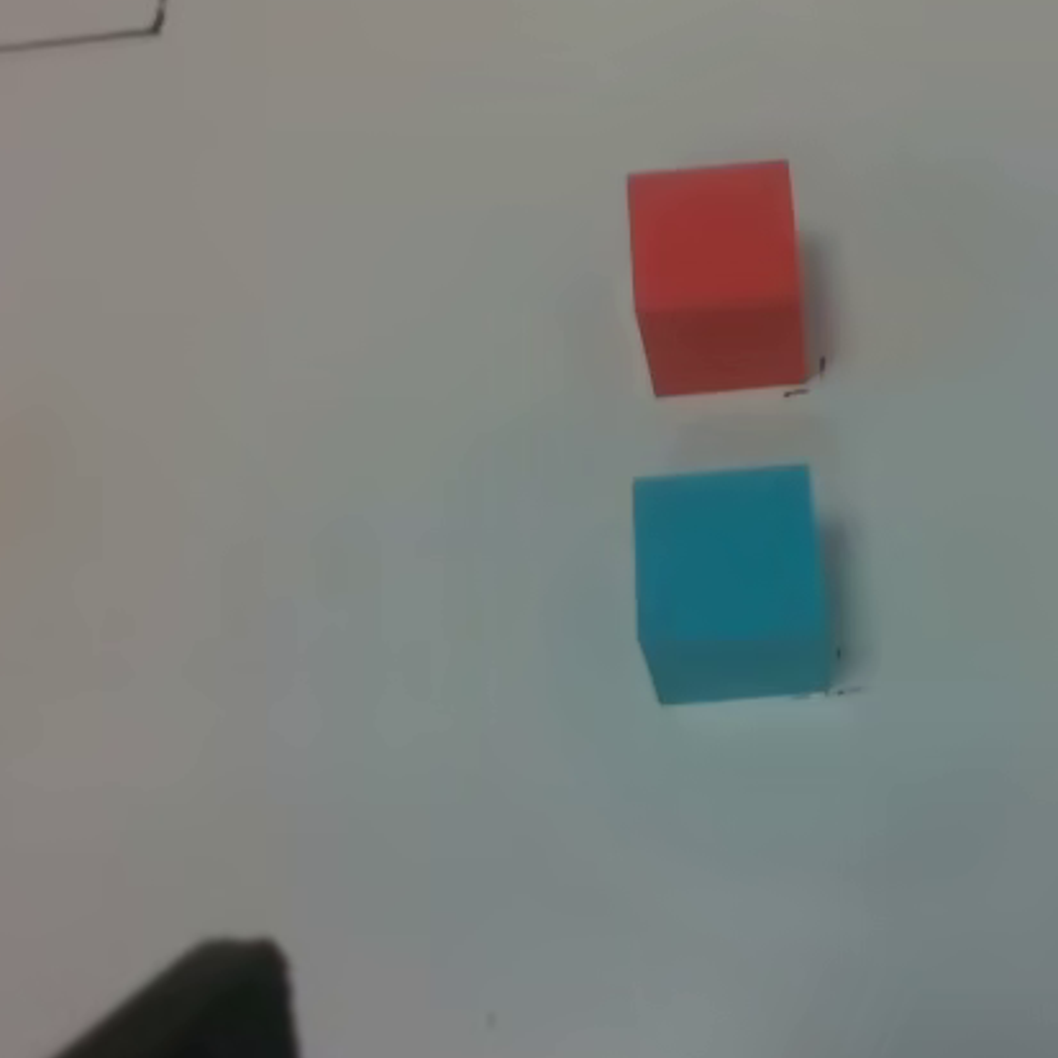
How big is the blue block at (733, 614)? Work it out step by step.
True size ≈ 5.3 cm
Edge pixels: (721, 471), (741, 698)
Apparent size = √((741 - 721)² + (698 - 471)²) = 228 px
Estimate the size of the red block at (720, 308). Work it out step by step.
True size ≈ 5.3 cm
Edge pixels: (708, 170), (727, 387)
Apparent size = √((727 - 708)² + (387 - 170)²) = 218 px
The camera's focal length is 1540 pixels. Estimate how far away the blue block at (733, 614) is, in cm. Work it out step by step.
Depth = focal length × true size / apparent size = 1540 × 5.3 / 228 = 35.8 cm
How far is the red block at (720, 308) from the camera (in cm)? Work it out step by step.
Depth = focal length × true size / apparent size = 1540 × 5.3 / 218 = 37.4 cm
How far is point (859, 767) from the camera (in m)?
0.35
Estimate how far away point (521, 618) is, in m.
0.38
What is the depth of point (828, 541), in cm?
38.1
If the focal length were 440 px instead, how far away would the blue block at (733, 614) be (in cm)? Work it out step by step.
Depth = focal length × true size / apparent size = 440 × 5.3 / 228 = 10.2 cm
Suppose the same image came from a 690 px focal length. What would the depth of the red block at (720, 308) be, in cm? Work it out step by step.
Depth = focal length × true size / apparent size = 690 × 5.3 / 218 = 16.8 cm
